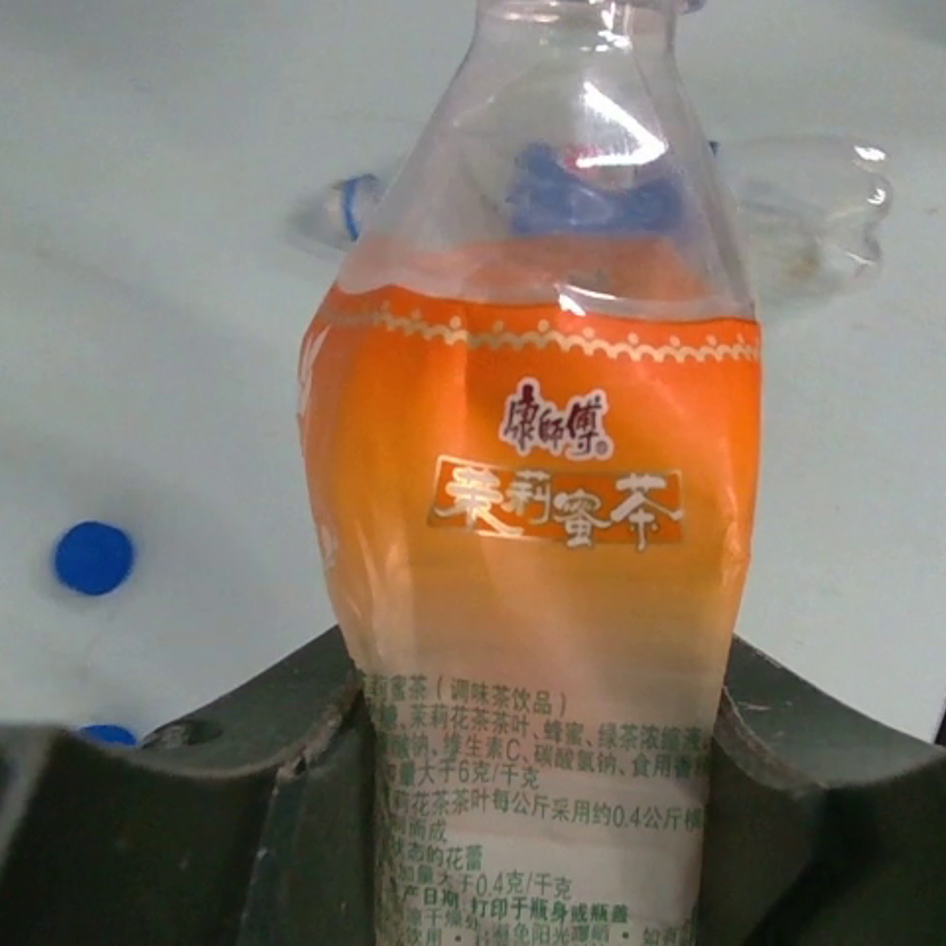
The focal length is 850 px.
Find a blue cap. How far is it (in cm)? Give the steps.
Location: (91, 550)
Endpoints: (56, 550), (131, 568)
Apparent size = sqrt((131 - 56)^2 + (568 - 550)^2) = 77 px
True size ≈ 3.2 cm
Depth = focal length * true size / apparent size = 850 * 3.2 / 77 = 35.3 cm
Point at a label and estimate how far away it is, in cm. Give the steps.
Location: (527, 432)
Endpoints: (337, 616), (736, 616)
Apparent size = 736 - 337 = 399 px
True size ≈ 3.9 cm
Depth = focal length * true size / apparent size = 850 * 3.9 / 399 = 8.3 cm
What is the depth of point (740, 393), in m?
0.083
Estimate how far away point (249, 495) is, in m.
0.360
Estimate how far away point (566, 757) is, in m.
0.081
